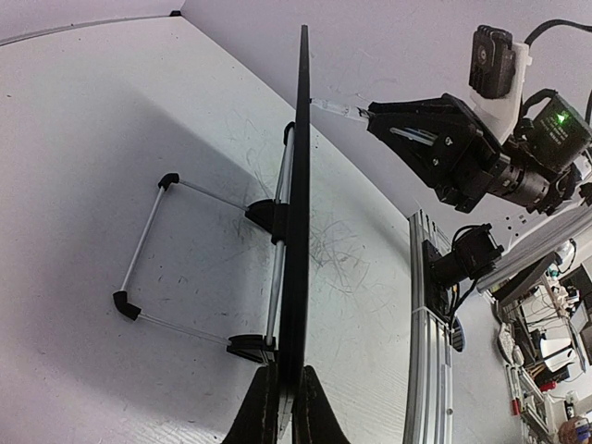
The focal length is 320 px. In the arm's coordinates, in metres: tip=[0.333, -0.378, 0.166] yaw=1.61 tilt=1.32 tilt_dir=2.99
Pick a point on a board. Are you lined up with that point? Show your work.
Board: pixel (298, 231)
Going straight down, the gripper lands at: (155, 416)
Error right in the picture ≈ -0.023 m, after correcting for the viewing angle (in raw pixels, the point is right of the landing spot)
Error up in the picture ≈ 0.026 m
Picture right, in the arm's axes = (cos(yaw), sin(yaw)) = (cos(1.61), sin(1.61)) = (-0.039, 0.999)
Picture up, in the arm's axes = (-sin(yaw), cos(yaw)) = (-0.999, -0.039)
Move = error right × picture right + error up × picture up = -0.023 × (-0.039, 0.999) + 0.026 × (-0.999, -0.039) = (-0.025, -0.024) m
New position = tip + move = (0.333, -0.378) + (-0.025, -0.024) = (0.308, -0.402) m
Length of the move = √((-0.025)² + (-0.024)²) = 0.035 m
Lined up (within 0.02 m)? 0.035 ≥ 0.02, so no
